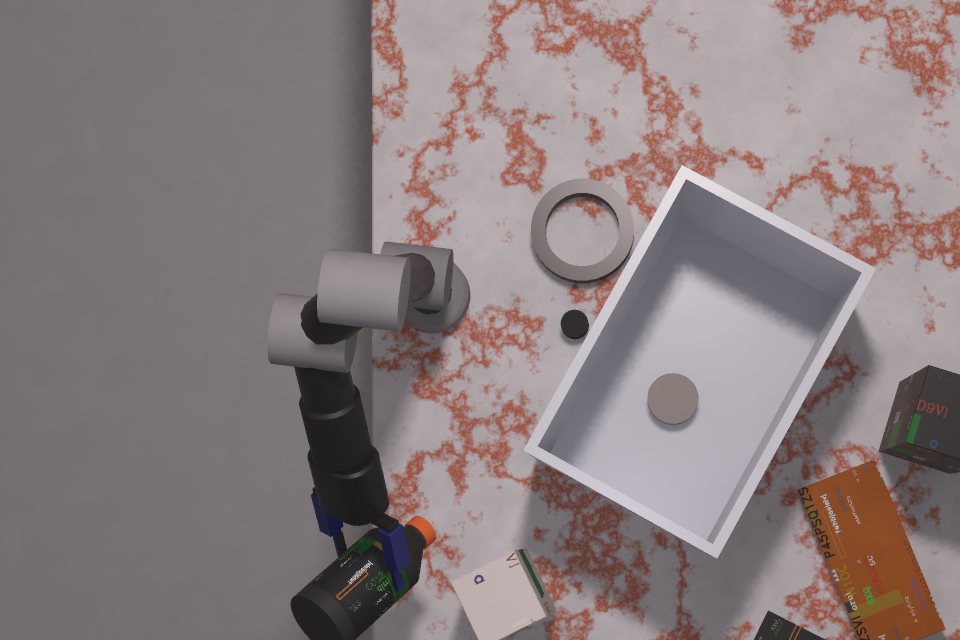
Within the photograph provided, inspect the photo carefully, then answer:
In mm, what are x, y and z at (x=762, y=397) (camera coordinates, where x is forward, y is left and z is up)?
(1981, -287, -79)

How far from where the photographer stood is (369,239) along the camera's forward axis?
2690 mm

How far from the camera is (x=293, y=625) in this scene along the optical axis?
2.64 meters

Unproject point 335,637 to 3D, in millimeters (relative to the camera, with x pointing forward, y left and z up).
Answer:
(1750, 130, -285)

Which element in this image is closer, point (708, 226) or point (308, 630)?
point (308, 630)

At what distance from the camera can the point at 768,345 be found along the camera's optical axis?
1986mm

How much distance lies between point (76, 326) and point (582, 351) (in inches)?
44.70

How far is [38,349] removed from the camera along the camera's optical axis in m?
2.71

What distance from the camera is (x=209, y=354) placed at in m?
2.69

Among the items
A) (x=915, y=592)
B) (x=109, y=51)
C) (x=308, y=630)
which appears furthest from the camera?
(x=109, y=51)

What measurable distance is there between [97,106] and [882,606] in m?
1.37

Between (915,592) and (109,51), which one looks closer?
(915,592)

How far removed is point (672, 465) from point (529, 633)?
22.4 cm

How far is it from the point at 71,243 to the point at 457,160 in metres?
0.88

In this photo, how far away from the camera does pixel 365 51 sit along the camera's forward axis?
2.72m

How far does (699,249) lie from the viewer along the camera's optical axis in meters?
2.00

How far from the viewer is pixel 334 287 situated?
1.53 metres
